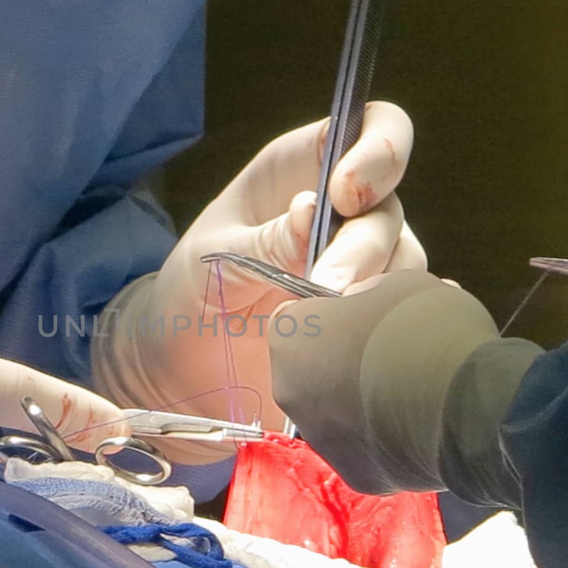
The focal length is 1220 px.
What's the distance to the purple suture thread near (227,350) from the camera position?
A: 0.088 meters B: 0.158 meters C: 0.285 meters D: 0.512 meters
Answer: D
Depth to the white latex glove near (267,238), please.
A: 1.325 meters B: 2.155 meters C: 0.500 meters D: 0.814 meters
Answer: C
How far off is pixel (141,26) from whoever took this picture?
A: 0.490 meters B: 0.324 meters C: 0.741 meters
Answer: A
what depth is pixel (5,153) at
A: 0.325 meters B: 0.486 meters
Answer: B
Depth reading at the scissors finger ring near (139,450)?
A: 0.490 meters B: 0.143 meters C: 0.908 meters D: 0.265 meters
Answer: A
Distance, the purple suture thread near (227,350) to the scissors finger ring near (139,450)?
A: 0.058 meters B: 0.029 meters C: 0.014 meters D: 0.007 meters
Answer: A
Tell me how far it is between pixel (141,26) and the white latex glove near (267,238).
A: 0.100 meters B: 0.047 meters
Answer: A
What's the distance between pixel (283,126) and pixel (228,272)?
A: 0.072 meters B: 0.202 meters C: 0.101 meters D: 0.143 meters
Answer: A
